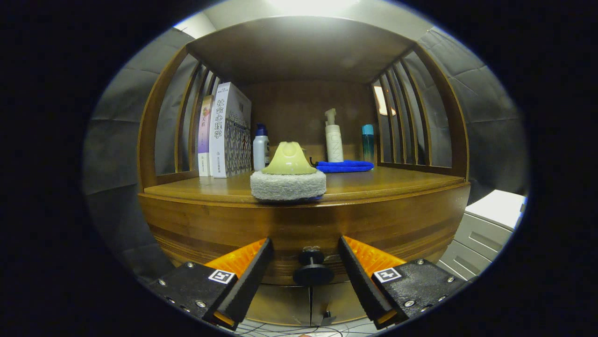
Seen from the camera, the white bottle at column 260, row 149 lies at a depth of 34.5cm.
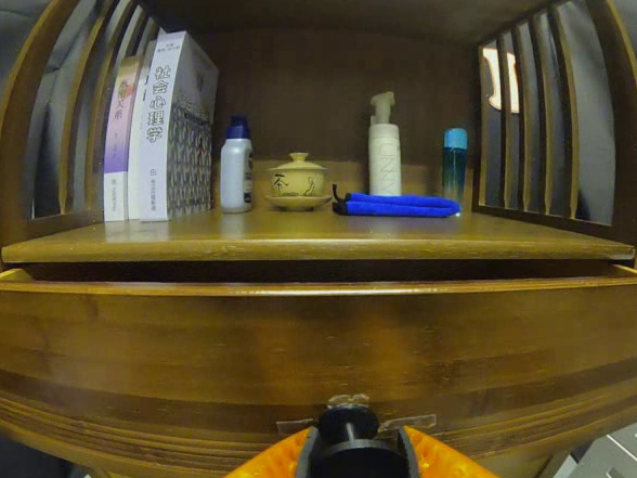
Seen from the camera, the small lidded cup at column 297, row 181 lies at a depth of 41.9cm.
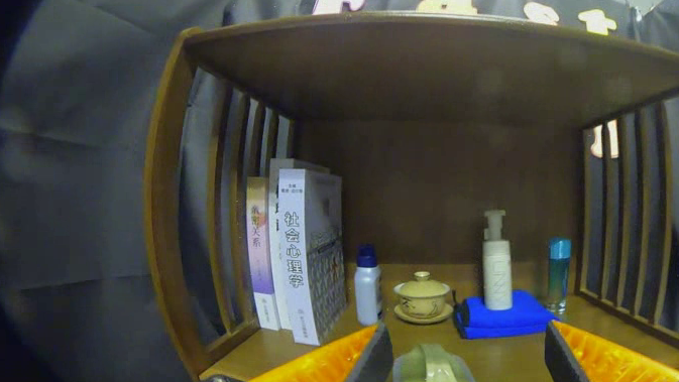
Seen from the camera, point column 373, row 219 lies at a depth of 55.7cm.
